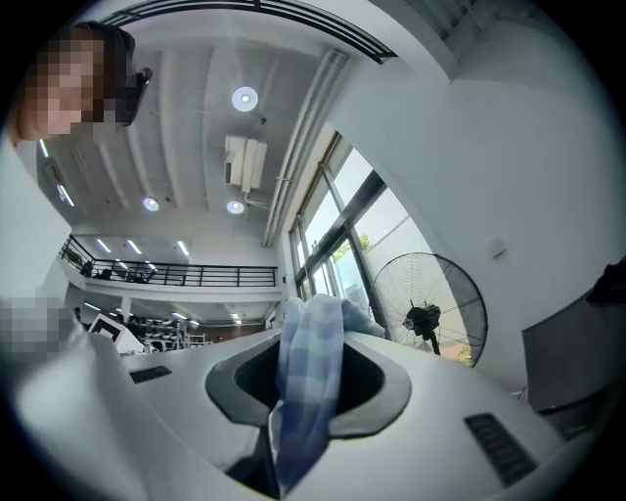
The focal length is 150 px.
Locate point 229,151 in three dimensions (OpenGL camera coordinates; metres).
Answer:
(-2.103, 2.640, -2.973)

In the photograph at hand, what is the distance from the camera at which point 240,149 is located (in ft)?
9.868

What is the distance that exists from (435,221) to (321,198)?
2.630 metres

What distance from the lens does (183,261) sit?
4.170 m

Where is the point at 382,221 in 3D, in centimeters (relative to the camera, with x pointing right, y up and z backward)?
(86.6, 42.3, -170.1)

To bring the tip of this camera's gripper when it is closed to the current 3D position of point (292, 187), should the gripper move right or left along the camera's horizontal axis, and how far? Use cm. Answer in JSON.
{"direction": "left", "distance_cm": 54.2}

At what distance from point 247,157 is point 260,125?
3.204ft

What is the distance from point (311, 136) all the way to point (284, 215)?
2477mm

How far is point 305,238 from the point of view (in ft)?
12.995

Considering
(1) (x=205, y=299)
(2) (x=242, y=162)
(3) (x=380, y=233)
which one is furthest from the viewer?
(1) (x=205, y=299)

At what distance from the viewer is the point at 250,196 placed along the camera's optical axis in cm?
452.0

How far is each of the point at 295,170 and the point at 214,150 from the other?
2.593 m

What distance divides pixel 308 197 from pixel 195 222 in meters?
4.523

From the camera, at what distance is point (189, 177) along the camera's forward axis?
147.10 inches

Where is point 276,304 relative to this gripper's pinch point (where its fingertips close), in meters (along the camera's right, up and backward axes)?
(-1.417, -1.859, -5.415)

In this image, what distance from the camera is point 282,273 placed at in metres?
4.703

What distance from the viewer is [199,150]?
319.2 centimetres

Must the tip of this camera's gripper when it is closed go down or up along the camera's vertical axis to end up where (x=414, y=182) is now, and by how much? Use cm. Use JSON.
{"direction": "up", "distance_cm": 64.3}

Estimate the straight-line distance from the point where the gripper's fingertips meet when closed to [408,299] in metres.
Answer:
0.944

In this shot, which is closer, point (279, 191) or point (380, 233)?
point (380, 233)

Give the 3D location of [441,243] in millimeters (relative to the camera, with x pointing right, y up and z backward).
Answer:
(873, 86, -814)

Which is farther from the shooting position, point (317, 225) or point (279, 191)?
point (279, 191)

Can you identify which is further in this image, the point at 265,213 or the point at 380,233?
the point at 265,213

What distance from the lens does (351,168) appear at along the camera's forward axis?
2.236m

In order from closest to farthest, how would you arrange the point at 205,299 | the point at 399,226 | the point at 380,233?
the point at 399,226 < the point at 380,233 < the point at 205,299

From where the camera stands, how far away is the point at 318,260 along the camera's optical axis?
306.2cm

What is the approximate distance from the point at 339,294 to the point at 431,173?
2.080 metres
